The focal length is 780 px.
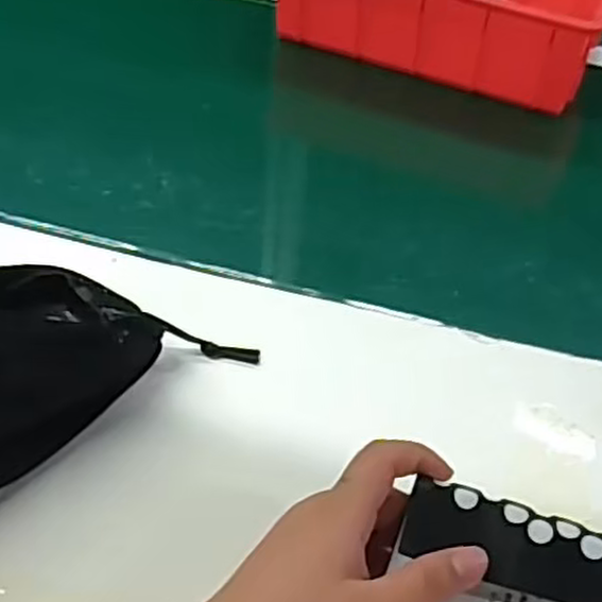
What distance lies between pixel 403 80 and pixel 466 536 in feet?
1.64

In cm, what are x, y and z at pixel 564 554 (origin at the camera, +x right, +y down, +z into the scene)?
(10.6, 10.2, 30.3)

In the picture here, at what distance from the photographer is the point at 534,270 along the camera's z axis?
52.7 centimetres

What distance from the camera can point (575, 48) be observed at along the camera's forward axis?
638mm

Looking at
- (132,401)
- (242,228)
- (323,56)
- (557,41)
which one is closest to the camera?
(132,401)

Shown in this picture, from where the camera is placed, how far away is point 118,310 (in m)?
0.43

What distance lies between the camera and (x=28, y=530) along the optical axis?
364 mm

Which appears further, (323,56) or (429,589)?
(323,56)

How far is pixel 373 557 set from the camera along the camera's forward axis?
0.990ft

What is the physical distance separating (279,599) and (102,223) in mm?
331

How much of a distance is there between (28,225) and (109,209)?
0.06m

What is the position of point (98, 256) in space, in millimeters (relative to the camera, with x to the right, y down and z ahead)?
(-128, -27, 508)

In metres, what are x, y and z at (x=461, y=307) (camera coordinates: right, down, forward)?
(0.103, 0.005, 0.499)

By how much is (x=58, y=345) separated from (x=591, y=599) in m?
0.28

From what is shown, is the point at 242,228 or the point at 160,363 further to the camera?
the point at 242,228

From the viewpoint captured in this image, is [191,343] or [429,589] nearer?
[429,589]

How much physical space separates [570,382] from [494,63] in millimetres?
327

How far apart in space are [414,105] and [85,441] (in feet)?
1.47

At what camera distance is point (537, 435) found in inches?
16.57

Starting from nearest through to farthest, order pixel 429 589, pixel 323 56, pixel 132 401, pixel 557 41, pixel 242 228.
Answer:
pixel 429 589
pixel 132 401
pixel 242 228
pixel 557 41
pixel 323 56

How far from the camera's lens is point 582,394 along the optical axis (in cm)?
44.2

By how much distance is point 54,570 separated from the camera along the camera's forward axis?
13.84 inches

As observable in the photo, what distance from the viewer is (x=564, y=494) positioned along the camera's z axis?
15.46 inches
